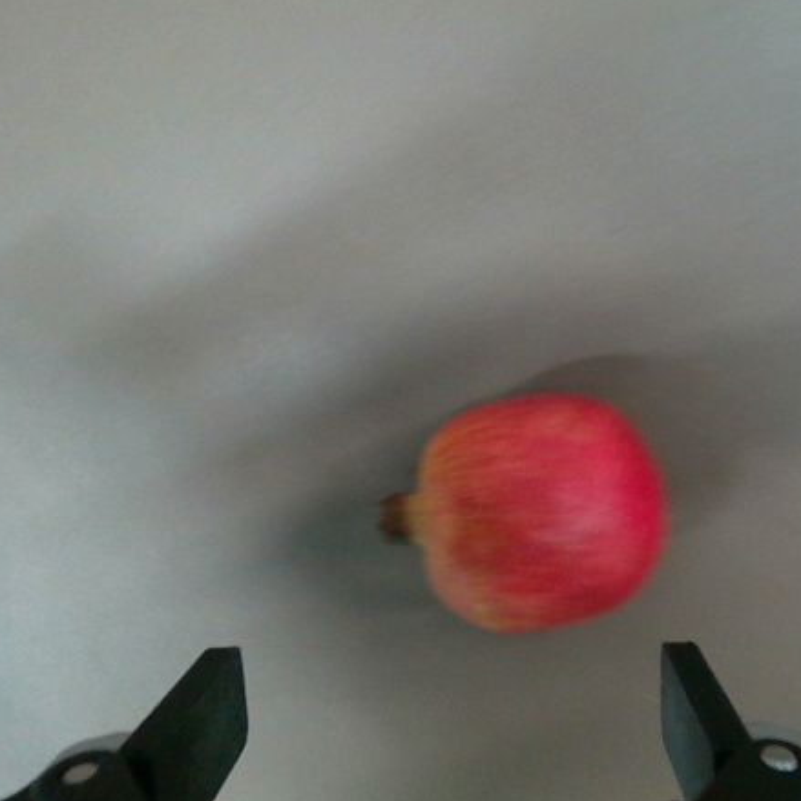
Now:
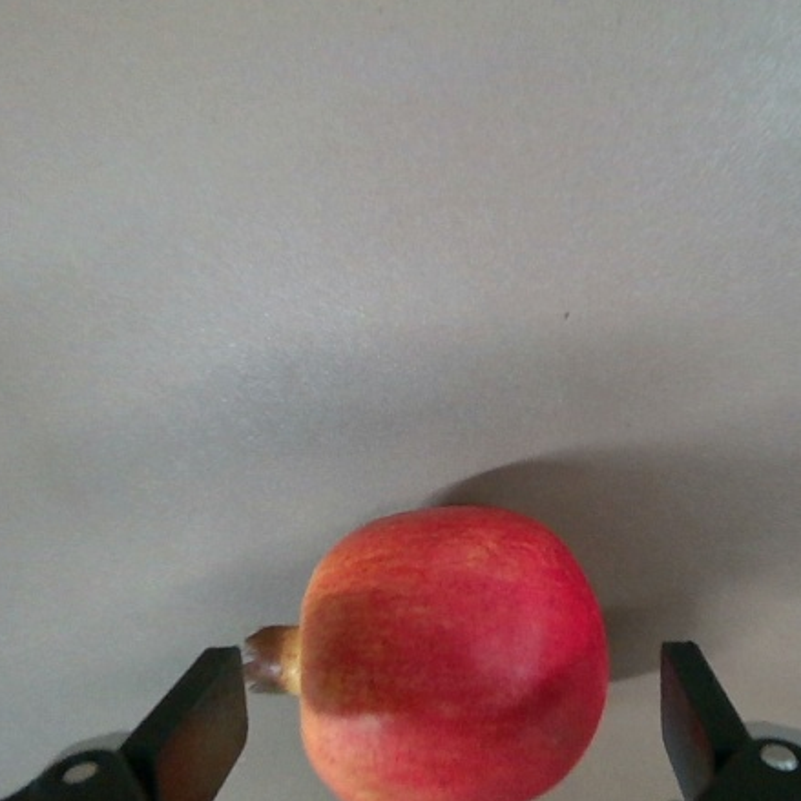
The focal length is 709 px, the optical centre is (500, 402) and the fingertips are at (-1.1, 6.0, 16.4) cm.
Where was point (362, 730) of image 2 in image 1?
[473, 557]
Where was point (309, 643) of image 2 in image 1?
[427, 499]
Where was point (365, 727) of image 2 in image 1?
[476, 554]
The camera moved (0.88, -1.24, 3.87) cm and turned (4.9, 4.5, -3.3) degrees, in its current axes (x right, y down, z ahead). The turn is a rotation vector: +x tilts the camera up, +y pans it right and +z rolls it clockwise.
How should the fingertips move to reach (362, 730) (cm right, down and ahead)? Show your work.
Match in image 1: (473, 557)
Lens distortion: small
Corrected for the turn = (473, 557) rotated by (-4.9, -4.5, 3.3) degrees = (405, 620)
Disparity in y = 620 - 730 = -110 px
Pixels from centre = 620 - 402 = 218 px
Depth = (focal length × move down - pixels from centre × move ahead) / disparity = (709 × (-1.24) - 218 × 3.87) / (-110) = (-879.16 - 843.66) / (-110) = -1722.82 / (-110) = 15.7 cm
Right of the camera = (x - centre x) × depth / focal length = (362 - 500) × 15.7 / 709 = -3.1 cm
Down from the camera = (y - centre y) × depth / focal length = (730 - 402) × 15.7 / 709 = 7.3 cm
Offset = (right, down, depth) - fingertips = (-3.1, 7.3, 15.7) - (-1.1, 6.0, 16.4) = (-2.0, 1.3, -0.7) cm
Between the fingers? maybe
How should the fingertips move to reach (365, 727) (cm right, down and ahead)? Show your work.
Match in image 1: (476, 554)
Lens distortion: small
Corrected for the turn = (476, 554) rotated by (-4.9, -4.5, 3.3) degrees = (408, 617)
Disparity in y = 617 - 727 = -110 px
Pixels from centre = 617 - 402 = 215 px
Depth = (focal length × move down - pixels from centre × move ahead) / disparity = (709 × (-1.24) - 215 × 3.87) / (-110) = (-879.16 - 832.05) / (-110) = -1711.21 / (-110) = 15.6 cm
Right of the camera = (x - centre x) × depth / focal length = (365 - 500) × 15.6 / 709 = -3.0 cm
Down from the camera = (y - centre y) × depth / focal length = (727 - 402) × 15.6 / 709 = 7.2 cm
Offset = (right, down, depth) - fingertips = (-3.0, 7.2, 15.6) - (-1.1, 6.0, 16.4) = (-1.9, 1.2, -0.8) cm
Between the fingers? maybe
